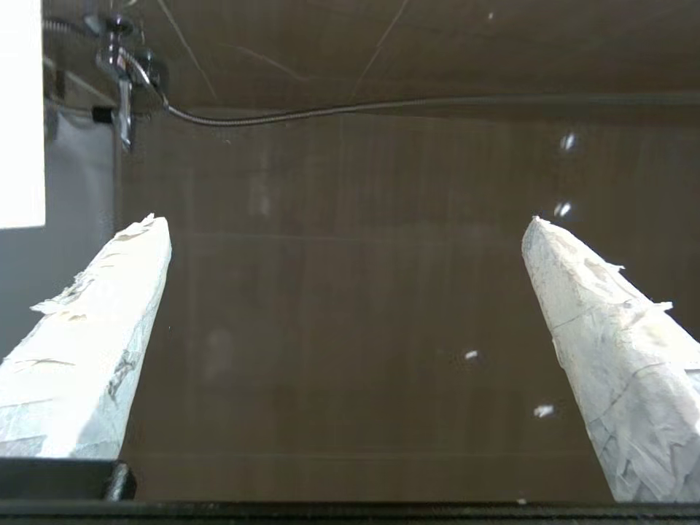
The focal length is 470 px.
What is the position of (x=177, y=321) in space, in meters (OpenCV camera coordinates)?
(-0.443, 0.152, 1.172)

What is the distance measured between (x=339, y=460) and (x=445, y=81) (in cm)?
97.3

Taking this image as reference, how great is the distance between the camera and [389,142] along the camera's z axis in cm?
120.5

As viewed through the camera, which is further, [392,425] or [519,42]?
[392,425]

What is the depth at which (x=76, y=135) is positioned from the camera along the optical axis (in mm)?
863

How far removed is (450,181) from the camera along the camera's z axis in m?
1.24

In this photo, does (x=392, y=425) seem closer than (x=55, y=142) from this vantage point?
No

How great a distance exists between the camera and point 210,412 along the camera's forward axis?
1.21m

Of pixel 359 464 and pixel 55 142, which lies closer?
pixel 55 142

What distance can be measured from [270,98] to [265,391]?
2.390ft

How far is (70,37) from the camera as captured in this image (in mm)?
642

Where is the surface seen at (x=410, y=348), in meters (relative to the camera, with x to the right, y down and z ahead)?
(0.155, 0.229, 1.269)

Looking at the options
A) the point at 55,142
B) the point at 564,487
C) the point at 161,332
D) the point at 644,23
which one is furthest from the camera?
the point at 564,487

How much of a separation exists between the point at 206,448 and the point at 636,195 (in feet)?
4.36

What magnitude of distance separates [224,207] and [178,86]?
329mm

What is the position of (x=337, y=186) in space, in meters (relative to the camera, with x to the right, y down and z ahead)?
(-0.036, -0.193, 1.201)

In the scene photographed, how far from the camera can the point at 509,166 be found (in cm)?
125.8

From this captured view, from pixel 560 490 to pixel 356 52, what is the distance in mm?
1283

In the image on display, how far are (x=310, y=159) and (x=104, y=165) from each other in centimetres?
47.9

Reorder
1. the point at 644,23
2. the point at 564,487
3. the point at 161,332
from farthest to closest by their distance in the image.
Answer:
1. the point at 564,487
2. the point at 161,332
3. the point at 644,23

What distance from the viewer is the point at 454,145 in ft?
4.03

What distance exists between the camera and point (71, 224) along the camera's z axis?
86.0cm

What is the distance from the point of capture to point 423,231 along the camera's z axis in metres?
1.24
